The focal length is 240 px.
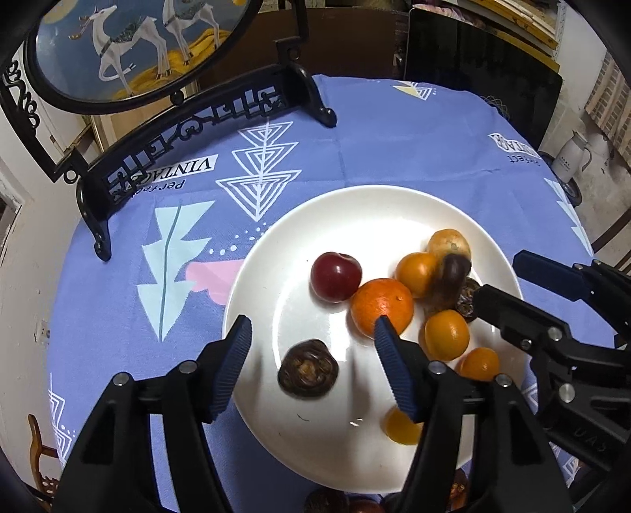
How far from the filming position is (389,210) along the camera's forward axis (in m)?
0.217

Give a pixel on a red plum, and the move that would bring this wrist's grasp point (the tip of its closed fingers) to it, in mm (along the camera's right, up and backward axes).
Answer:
(336, 277), offset (17, 22, -38)

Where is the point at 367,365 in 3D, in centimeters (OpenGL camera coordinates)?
(4.3, -8.2, -17.2)

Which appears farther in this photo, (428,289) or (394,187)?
(394,187)

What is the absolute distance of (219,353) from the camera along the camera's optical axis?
0.273 feet

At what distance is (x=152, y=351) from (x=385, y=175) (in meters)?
0.319

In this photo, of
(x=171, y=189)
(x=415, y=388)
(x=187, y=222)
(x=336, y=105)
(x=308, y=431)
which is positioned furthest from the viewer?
(x=336, y=105)

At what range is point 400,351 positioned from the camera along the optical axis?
84mm

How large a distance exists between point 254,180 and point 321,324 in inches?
7.32

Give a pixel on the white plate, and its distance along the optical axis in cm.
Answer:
(394, 205), 21.5 cm

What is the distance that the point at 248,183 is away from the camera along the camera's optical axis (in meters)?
0.270

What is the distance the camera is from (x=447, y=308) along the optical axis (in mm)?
158

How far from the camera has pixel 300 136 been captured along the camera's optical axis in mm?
313

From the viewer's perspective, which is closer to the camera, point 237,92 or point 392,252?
point 392,252

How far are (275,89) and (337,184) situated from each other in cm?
19.6

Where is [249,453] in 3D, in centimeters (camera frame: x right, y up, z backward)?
(-5.1, -15.8, -14.5)

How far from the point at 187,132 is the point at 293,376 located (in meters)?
0.324

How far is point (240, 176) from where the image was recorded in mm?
280

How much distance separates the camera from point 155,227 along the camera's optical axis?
250mm
